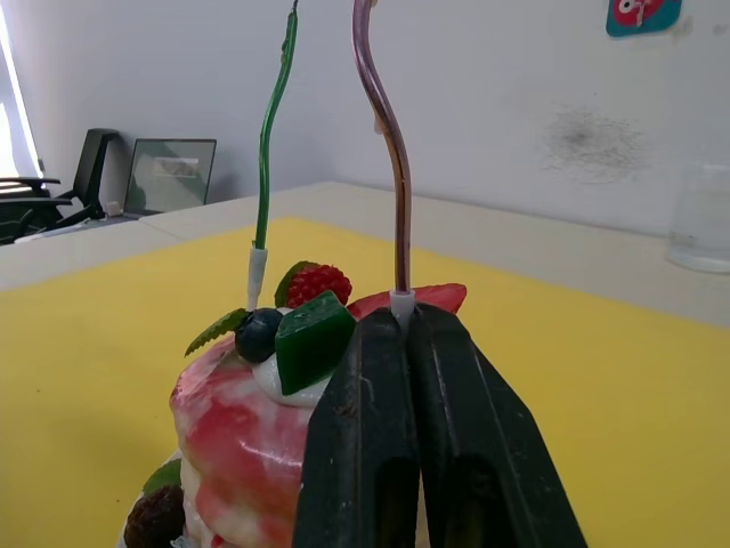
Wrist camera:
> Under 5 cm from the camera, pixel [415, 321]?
no
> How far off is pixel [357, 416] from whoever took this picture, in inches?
2.5 in
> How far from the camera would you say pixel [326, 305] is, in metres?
0.113 m
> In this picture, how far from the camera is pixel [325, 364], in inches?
4.3 in
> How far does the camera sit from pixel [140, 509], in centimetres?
13.8 cm
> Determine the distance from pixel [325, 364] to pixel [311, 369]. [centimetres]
0.4 cm
